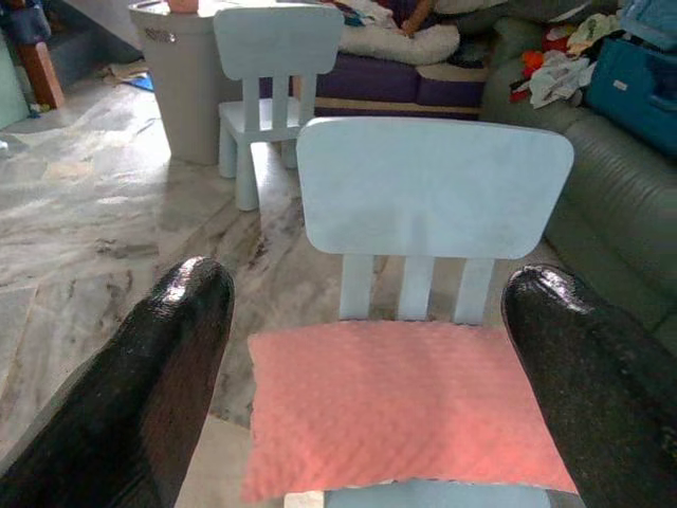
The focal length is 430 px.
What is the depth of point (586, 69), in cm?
124.5
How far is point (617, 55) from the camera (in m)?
1.119
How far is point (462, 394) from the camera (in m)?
0.545
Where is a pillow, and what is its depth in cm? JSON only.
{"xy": [407, 406], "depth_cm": 52.8}
